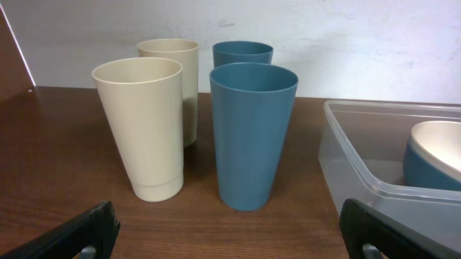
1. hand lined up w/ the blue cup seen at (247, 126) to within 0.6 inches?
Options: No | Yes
No
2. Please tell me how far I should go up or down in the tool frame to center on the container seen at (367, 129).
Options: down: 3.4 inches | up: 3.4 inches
down: 3.4 inches
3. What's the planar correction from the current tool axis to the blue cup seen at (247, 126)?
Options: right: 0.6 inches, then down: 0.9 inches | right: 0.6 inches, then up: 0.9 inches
right: 0.6 inches, then down: 0.9 inches
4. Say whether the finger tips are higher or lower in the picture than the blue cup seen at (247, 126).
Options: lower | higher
lower
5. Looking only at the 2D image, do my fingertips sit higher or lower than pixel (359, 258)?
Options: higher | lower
higher
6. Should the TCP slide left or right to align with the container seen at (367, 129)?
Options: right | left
right
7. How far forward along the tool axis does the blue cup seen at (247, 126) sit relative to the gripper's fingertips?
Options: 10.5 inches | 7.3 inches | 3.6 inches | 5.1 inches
5.1 inches
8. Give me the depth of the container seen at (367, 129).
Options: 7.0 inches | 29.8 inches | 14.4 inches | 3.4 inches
14.4 inches
